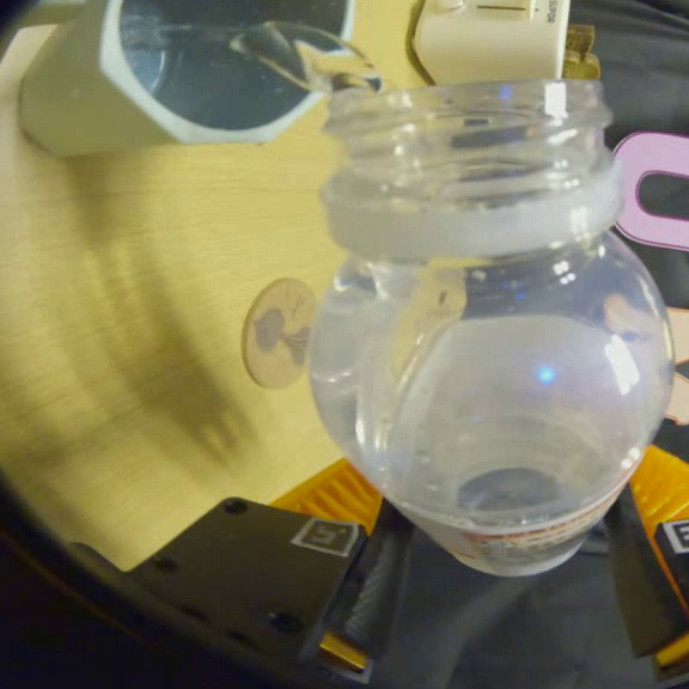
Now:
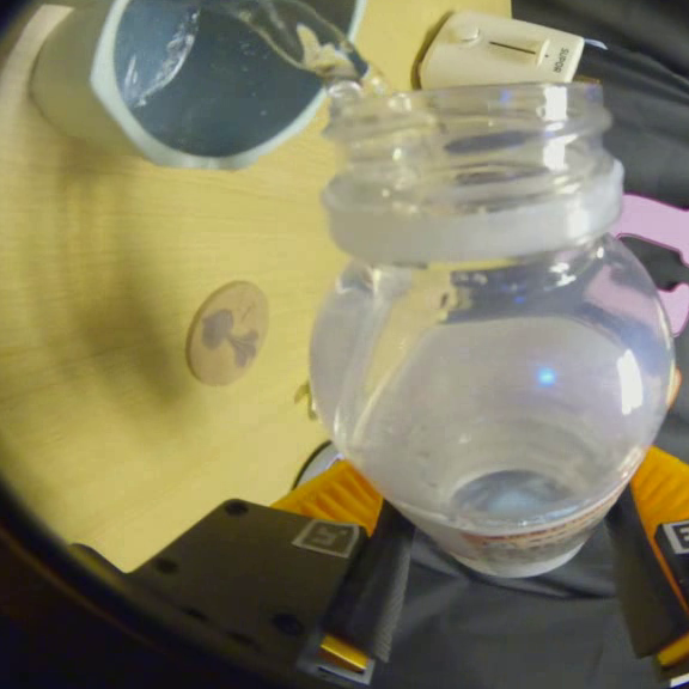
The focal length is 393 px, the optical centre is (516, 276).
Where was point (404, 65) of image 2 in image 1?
[398, 43]
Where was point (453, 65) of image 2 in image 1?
[446, 34]
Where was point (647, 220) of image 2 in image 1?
[670, 155]
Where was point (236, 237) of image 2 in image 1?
[272, 234]
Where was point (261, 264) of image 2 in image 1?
[303, 257]
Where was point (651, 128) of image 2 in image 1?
[654, 67]
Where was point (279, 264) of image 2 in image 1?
[321, 255]
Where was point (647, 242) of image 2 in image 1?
[675, 176]
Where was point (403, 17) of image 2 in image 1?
out of view
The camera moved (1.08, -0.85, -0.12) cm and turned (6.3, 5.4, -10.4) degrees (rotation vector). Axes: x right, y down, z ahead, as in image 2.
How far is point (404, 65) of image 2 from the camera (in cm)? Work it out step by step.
Match in image 1: (398, 43)
Lens distortion: too large to triangulate
Depth ~ 33.2 cm
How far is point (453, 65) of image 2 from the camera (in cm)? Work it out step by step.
Match in image 1: (446, 34)
Lens distortion: too large to triangulate
Depth ~ 34.2 cm
